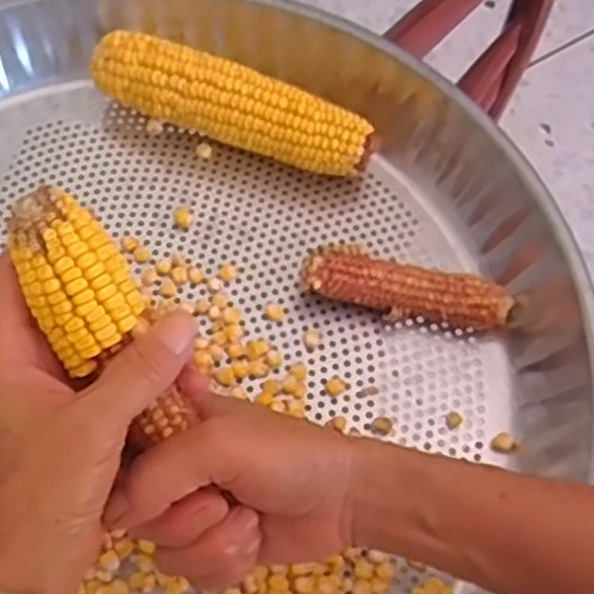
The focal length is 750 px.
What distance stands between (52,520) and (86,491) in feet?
0.054

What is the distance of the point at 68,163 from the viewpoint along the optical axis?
0.505 meters

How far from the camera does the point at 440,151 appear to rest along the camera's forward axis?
507 millimetres

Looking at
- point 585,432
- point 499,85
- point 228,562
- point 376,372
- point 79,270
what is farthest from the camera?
point 499,85

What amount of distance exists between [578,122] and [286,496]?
93.5 cm

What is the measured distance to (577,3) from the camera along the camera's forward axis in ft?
3.916

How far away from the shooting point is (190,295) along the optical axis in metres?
0.465

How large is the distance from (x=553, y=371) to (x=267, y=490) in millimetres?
213

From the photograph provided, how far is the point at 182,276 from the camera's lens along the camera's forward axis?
1.547 feet

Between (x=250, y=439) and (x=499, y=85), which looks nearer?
(x=250, y=439)

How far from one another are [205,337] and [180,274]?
49 mm

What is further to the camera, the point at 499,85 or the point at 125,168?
the point at 499,85

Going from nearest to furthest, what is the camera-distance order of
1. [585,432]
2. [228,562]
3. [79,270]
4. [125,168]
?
1. [79,270]
2. [228,562]
3. [585,432]
4. [125,168]

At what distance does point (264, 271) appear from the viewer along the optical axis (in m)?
0.482

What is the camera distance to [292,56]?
52.8cm

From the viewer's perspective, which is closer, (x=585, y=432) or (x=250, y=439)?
(x=250, y=439)

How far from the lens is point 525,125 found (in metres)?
1.082

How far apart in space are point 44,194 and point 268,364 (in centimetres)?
20.1

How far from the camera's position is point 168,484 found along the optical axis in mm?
284

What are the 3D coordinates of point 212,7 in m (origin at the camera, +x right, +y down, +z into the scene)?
(-0.059, -0.192, 0.513)

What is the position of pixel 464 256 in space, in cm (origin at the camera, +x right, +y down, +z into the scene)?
(10.4, -2.4, 49.7)

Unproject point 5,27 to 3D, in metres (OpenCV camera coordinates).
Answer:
(-0.196, -0.179, 0.496)
